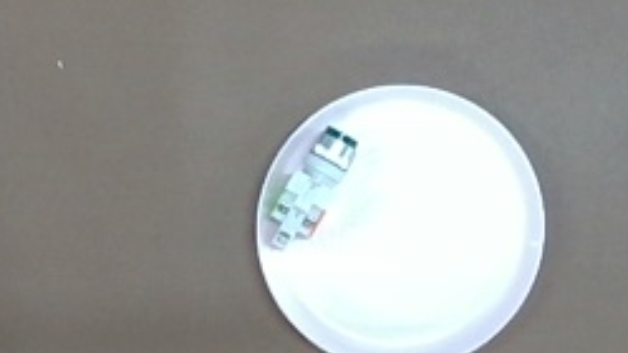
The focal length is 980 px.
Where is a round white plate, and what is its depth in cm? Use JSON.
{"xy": [417, 266], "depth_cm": 64.4}
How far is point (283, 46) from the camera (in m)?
0.644
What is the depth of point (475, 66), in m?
0.633
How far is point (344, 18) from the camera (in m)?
0.638
